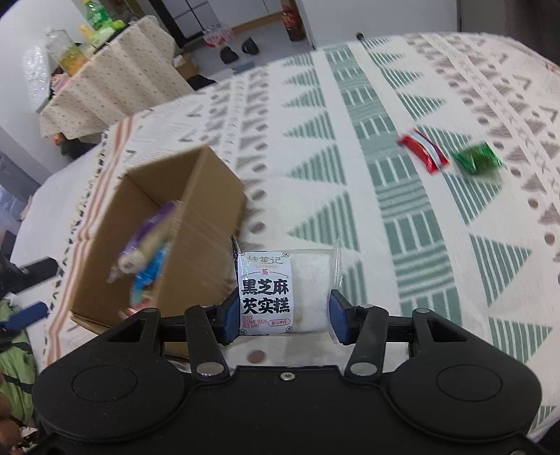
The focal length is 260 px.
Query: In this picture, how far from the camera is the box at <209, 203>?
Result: About 23.6 cm
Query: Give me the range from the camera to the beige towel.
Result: Can't see any beige towel
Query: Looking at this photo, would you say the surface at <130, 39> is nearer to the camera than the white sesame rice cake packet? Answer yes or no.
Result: No
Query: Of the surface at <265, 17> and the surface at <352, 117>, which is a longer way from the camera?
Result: The surface at <265, 17>
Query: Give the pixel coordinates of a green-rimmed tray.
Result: Not visible
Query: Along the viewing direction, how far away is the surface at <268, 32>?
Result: About 178.3 cm
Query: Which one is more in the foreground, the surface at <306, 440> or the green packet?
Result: The surface at <306, 440>
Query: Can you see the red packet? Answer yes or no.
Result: Yes
